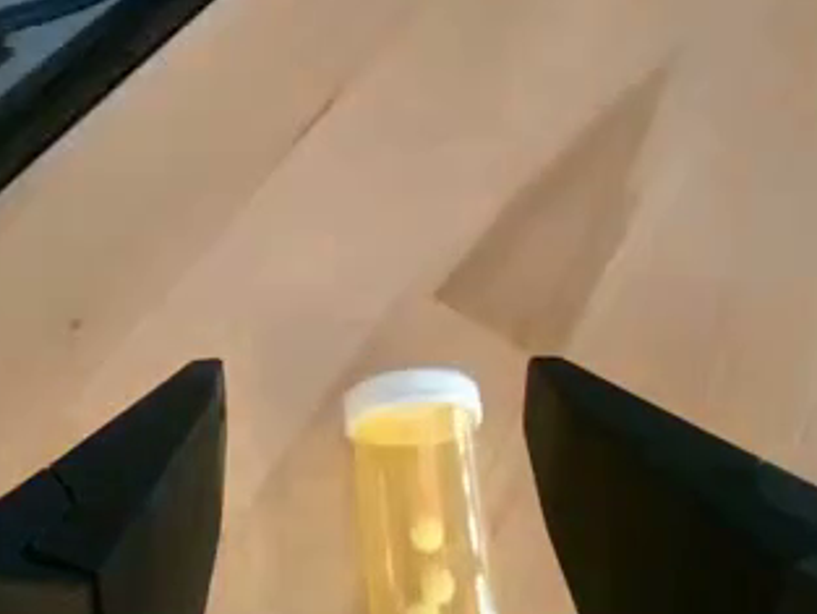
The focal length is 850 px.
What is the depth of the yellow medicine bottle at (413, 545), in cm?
16.7
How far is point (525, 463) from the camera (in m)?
0.17
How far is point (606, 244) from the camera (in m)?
0.21
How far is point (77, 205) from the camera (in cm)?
20.5
